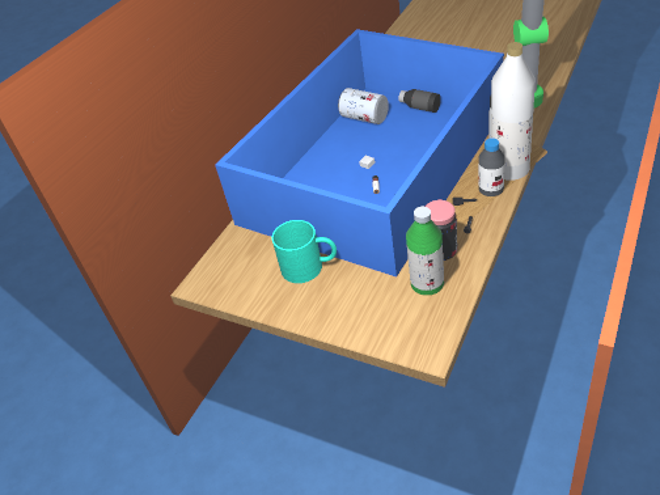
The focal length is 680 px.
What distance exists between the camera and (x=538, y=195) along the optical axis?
2403mm

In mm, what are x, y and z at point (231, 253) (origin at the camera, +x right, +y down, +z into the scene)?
(-207, 10, 1465)

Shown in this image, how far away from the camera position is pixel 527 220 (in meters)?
2.324

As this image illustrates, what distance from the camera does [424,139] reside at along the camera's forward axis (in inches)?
64.76

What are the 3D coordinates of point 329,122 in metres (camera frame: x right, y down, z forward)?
(-0.001, -0.320, 1.728)

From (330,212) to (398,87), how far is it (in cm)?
61.4

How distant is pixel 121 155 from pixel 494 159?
792mm

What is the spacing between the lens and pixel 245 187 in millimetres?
1408

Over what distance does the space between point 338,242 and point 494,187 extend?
367 mm

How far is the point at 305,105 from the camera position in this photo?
1611mm

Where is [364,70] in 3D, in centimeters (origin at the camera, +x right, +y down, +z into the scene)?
(9.3, -47.6, 180.3)

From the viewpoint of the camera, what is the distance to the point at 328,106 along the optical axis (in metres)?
1.701

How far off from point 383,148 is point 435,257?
0.486m

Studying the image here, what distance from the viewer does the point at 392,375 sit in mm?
1971

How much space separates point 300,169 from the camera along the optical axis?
5.346 feet

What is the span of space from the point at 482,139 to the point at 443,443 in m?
0.797

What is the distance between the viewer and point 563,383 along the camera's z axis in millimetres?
1866
